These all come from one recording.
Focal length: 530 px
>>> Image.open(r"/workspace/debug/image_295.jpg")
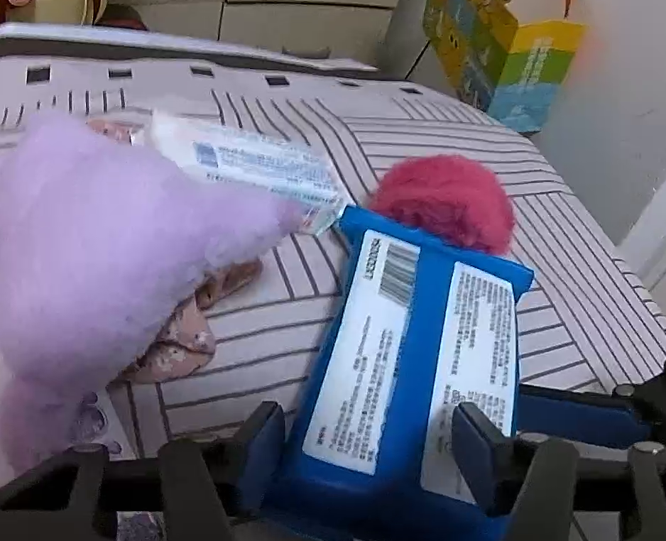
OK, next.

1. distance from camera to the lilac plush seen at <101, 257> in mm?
126
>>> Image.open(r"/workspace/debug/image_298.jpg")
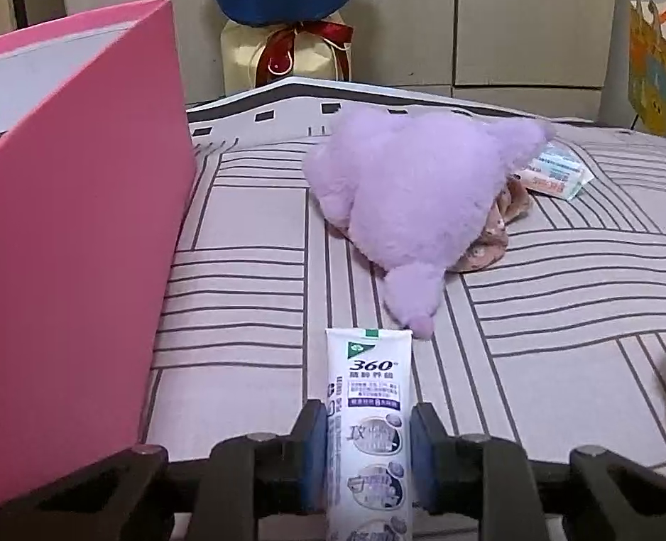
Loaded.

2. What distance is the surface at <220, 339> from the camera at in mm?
207
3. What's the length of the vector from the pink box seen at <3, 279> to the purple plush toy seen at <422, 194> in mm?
157
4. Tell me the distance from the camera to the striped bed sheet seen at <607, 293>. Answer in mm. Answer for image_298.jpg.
218
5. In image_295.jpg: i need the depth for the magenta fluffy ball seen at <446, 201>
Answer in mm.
209
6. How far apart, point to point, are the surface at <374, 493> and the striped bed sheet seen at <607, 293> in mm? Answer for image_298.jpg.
155
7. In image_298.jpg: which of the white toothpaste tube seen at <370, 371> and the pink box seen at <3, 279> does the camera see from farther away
white toothpaste tube
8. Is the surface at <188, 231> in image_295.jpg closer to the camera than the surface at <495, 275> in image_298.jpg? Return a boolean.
True
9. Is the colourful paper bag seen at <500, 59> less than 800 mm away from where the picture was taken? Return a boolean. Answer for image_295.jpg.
True
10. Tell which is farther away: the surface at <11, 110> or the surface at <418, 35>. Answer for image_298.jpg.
surface at <418, 35>
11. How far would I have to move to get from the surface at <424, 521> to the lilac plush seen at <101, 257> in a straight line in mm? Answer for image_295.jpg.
115
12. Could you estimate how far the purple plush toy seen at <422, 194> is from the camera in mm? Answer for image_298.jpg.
207
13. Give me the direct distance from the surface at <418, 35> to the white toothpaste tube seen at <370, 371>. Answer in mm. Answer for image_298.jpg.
892
